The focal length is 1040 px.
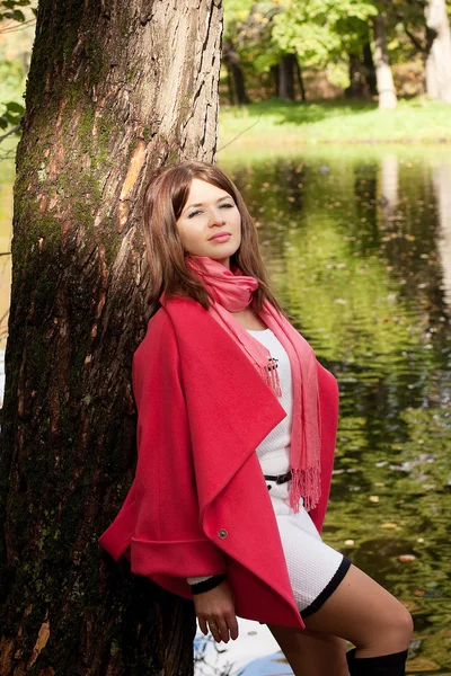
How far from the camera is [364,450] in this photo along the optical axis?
21.2 ft

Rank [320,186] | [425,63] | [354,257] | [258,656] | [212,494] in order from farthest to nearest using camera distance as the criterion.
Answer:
[425,63], [320,186], [354,257], [258,656], [212,494]

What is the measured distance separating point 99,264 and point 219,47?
0.77 meters

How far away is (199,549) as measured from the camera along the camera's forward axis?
2.55 meters

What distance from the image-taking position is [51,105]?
2.92m

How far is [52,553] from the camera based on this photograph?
2879 mm

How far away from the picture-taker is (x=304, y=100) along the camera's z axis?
155 feet

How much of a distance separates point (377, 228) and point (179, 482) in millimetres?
14019

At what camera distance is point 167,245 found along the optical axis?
2787 millimetres

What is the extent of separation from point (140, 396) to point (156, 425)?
0.44 ft

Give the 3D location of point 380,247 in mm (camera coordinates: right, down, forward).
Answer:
(2142, -1254, 14352)

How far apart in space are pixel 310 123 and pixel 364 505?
3466cm

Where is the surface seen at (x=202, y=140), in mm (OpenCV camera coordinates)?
(-68, -582, 3057)

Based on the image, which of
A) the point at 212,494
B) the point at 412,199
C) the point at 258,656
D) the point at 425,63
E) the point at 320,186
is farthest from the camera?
the point at 425,63

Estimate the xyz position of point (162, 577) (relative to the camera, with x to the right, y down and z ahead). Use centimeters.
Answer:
(-16, 62, 268)

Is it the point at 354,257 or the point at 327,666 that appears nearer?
the point at 327,666

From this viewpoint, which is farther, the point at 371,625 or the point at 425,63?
the point at 425,63

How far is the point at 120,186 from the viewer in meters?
2.88

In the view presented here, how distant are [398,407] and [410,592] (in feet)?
8.93

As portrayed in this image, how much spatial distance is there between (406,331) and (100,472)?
6871 millimetres

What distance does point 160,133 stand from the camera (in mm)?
2928

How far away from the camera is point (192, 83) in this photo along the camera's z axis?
2.98m
